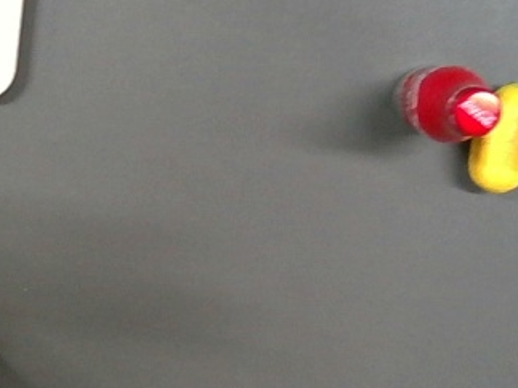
**The red cap located at x=473, y=108 — how wide is it in reality? Roughly is fine.**
Approximately 26 mm

**What is the depth value of the red cap located at x=473, y=108? Roughly is fine.**
Approximately 348 mm

